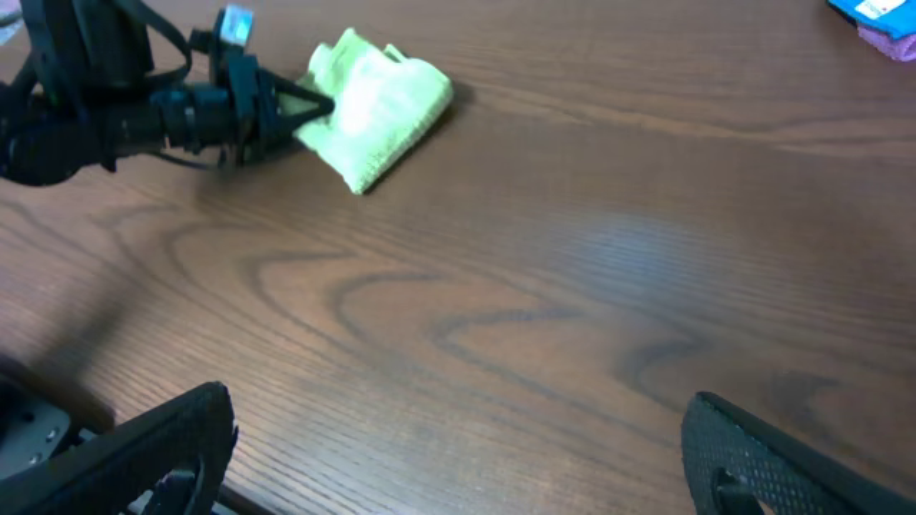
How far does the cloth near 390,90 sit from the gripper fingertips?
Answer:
40.2 cm
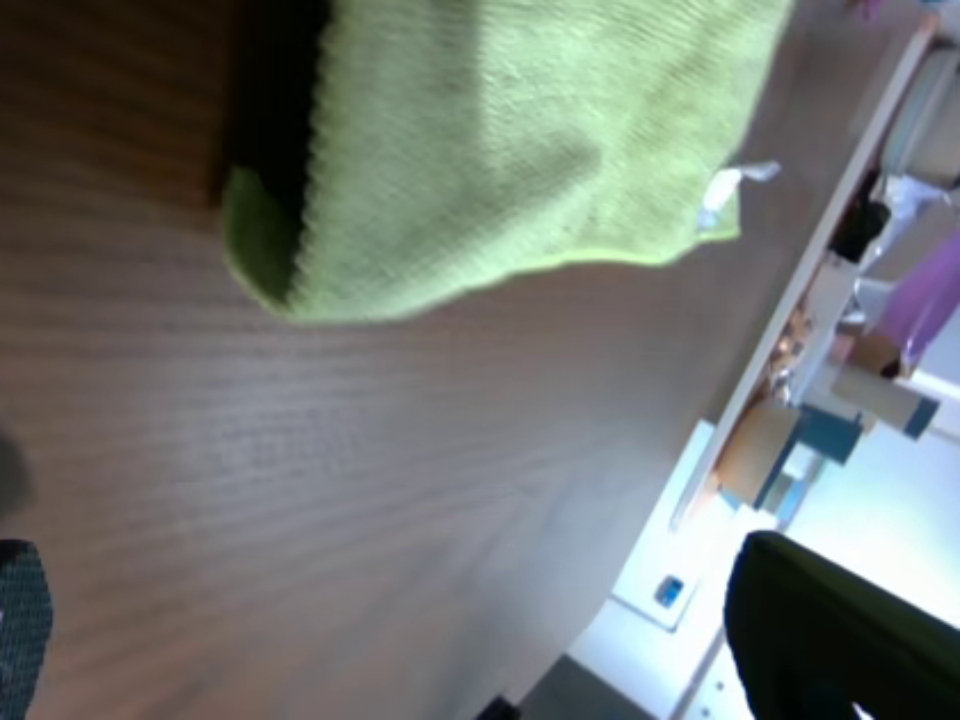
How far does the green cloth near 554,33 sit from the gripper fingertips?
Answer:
11.0 cm
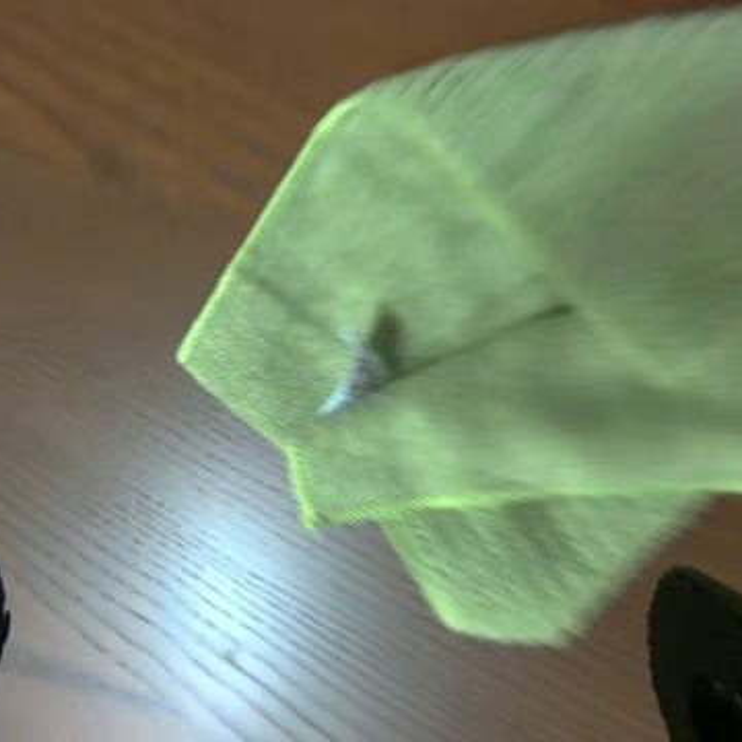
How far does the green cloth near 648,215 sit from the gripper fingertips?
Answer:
17.6 cm
